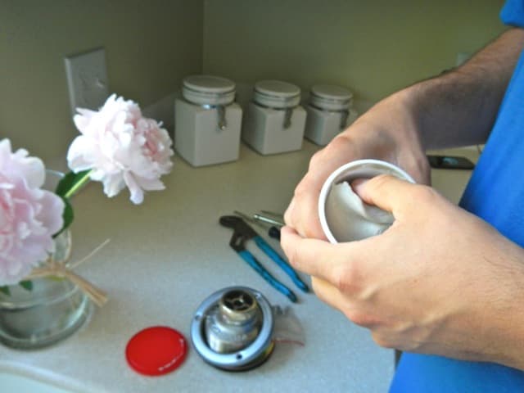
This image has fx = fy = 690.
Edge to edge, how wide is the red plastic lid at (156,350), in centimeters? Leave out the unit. 8.3
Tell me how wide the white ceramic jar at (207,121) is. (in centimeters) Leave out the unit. 12.9
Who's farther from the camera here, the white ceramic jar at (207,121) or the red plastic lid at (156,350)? white ceramic jar
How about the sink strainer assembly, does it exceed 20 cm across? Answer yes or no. No
